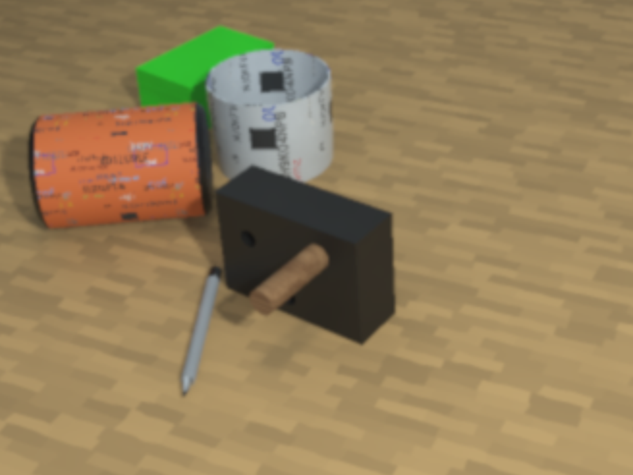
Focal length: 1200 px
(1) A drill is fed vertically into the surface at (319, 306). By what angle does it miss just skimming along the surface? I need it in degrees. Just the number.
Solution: 0
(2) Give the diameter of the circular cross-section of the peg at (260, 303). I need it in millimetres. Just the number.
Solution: 15
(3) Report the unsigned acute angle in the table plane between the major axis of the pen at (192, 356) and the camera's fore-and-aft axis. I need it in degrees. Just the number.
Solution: 7
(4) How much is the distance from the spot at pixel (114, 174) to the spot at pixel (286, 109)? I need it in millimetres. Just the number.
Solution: 121
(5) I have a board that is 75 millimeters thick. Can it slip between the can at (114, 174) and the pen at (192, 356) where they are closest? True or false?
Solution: false
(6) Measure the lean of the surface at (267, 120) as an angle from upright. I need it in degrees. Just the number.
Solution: 0
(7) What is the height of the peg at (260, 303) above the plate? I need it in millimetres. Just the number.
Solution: 50
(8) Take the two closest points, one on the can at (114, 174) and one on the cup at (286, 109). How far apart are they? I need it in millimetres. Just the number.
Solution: 7
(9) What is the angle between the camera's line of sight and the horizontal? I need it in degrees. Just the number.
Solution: 34
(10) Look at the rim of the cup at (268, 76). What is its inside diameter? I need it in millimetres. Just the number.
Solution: 84
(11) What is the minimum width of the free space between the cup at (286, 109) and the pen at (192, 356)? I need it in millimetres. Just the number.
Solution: 101
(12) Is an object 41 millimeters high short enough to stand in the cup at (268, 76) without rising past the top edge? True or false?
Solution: true
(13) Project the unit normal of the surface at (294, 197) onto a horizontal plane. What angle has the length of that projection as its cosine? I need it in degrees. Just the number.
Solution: 90
